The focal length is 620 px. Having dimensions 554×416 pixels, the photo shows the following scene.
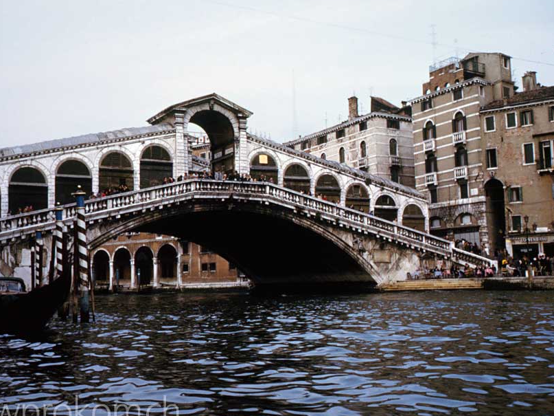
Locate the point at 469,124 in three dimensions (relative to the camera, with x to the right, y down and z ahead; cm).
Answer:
(1135, -493, 3671)

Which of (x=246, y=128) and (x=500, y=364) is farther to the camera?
(x=246, y=128)

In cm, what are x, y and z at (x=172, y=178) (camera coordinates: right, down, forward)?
(-462, -131, 2727)

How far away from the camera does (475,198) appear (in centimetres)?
3629

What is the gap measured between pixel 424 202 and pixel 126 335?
26.6 m

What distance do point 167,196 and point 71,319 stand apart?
28.3 ft

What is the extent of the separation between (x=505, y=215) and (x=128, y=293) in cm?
2493

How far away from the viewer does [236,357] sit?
30.6ft

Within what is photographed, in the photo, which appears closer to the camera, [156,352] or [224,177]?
[156,352]

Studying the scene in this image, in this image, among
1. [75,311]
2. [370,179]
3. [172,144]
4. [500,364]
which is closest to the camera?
[500,364]

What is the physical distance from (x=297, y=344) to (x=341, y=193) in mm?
23570

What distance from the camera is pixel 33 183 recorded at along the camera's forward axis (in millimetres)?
25405

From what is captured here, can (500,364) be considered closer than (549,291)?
Yes

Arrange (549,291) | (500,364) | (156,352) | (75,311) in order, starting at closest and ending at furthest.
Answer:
1. (500,364)
2. (156,352)
3. (75,311)
4. (549,291)

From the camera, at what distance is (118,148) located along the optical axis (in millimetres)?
27664

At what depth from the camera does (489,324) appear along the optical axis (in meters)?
12.8

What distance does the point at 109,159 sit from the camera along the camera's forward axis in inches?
1081

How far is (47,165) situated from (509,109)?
24757 mm

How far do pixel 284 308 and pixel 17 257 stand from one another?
31.4ft

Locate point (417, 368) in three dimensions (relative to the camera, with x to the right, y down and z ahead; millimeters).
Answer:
(1807, 2056, 7981)

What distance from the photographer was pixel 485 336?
1080 centimetres

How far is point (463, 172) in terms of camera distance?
36812 millimetres

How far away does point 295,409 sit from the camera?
5954mm
